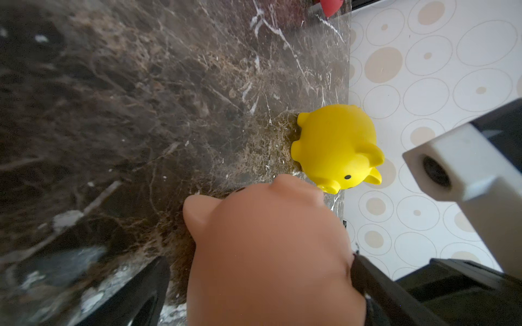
Question: If the arm jogs its gripper a bit to the right in the camera image, does that move it toward or away from the yellow piggy bank?
Answer: Toward.

Question: Would a sideways shift to the camera's right take the gripper toward or away from the yellow piggy bank?
Answer: Toward.

Question: Which fits the blank to make this false, closer to or farther from: 'the yellow piggy bank is ___ the camera than the pink pig'?
Answer: Closer to.

